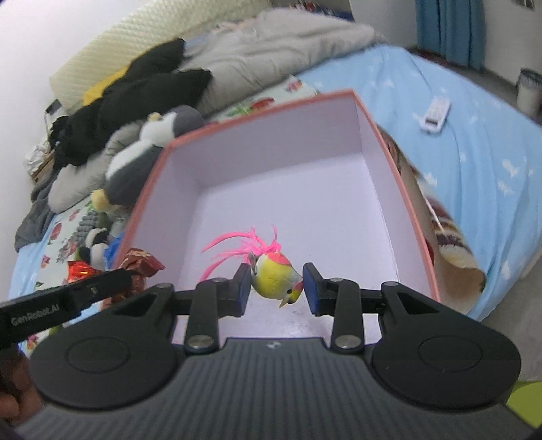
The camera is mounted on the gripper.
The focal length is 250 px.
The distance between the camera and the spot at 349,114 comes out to thirteen inches.
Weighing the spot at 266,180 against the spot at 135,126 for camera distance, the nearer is the spot at 266,180.
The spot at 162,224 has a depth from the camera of thirteen inches.
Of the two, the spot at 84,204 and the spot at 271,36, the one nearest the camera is the spot at 84,204.
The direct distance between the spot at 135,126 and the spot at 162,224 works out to seventeen inches.
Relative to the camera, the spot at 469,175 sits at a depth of eleven inches.
